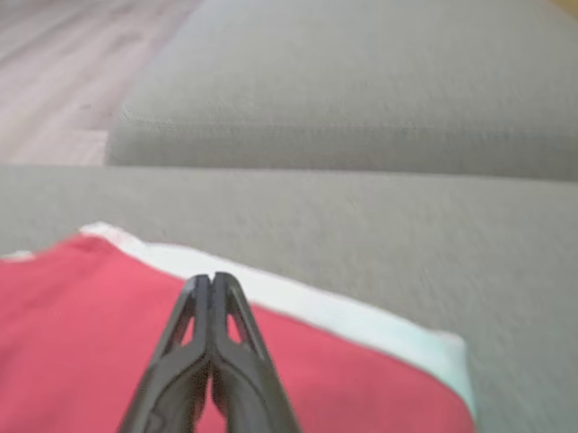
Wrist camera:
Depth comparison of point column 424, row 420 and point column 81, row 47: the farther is point column 81, row 47.
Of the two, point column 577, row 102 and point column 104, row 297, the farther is point column 577, row 102.
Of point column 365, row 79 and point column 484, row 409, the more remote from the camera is point column 365, row 79.
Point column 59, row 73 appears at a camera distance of 147.6 cm.
